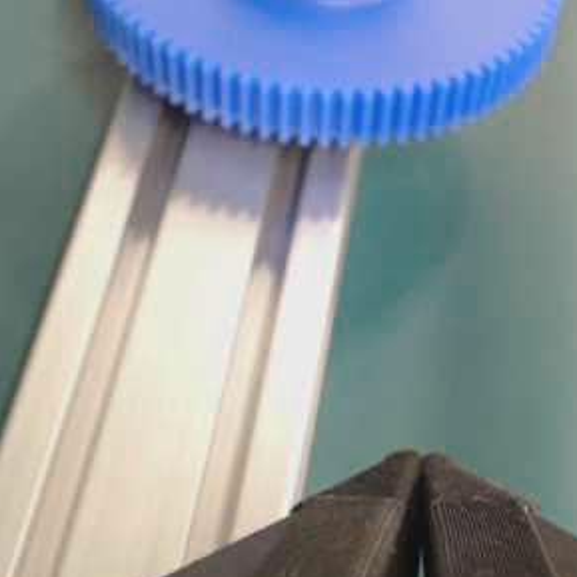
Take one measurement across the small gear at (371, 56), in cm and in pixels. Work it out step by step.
Physical span ≈ 11.3 cm
Edges: (116, 56), (546, 56)
Apparent span = 546 - 116 = 430 px
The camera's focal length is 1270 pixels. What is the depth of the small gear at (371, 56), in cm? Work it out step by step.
Depth = focal length * physical span / apparent span = 1270 * 11.3 / 430 = 33.4 cm
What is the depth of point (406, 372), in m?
0.333
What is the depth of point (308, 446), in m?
0.301
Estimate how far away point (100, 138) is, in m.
0.367
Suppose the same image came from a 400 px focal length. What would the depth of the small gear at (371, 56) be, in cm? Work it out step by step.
Depth = focal length * physical span / apparent span = 400 * 11.3 / 430 = 10.5 cm
